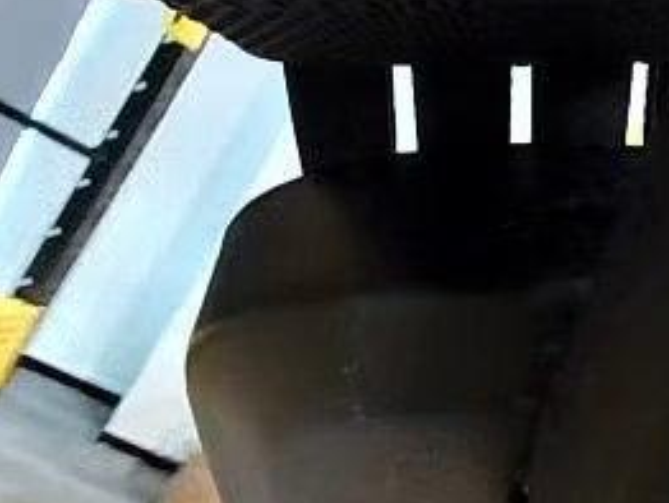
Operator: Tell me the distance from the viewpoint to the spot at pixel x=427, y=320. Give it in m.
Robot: roughly 0.088 metres
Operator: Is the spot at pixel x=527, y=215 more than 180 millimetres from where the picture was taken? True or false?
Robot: false
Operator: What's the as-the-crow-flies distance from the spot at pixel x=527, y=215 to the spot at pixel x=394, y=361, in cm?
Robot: roughly 2.3 centimetres
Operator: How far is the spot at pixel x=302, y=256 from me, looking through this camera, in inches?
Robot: roughly 3.9 inches
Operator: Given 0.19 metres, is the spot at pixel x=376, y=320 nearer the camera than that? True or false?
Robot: true
